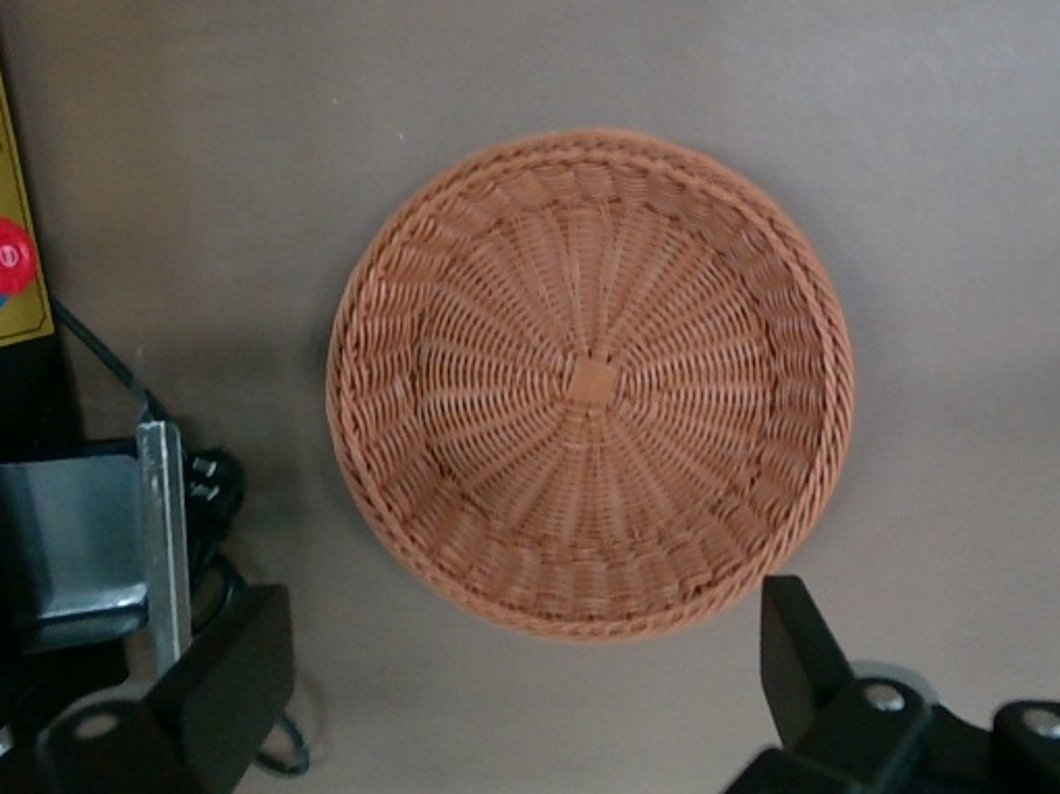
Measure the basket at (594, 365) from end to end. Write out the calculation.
Real size ≈ 29.0 cm
Endpoints: (328, 385), (851, 385)
Size in the image = 851 − 328 = 523 px
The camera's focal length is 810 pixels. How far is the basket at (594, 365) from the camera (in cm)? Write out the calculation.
Distance from the camera = focal length × real size / size in the image = 810 × 29.0 / 523 = 44.9 cm
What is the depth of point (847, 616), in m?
0.527
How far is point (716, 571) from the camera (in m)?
0.478
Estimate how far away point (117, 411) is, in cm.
50.0
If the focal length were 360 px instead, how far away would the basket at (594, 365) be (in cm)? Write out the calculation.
Distance from the camera = focal length × real size / size in the image = 360 × 29.0 / 523 = 20.0 cm
